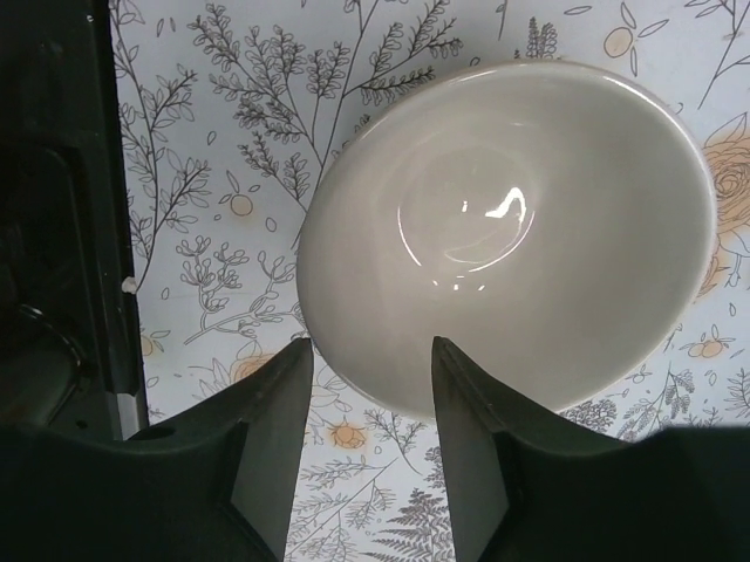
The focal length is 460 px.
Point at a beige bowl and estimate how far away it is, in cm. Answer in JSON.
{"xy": [522, 213], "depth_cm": 17.7}
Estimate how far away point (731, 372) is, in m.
0.236
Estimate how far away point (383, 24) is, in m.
0.151
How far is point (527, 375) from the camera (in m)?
0.165
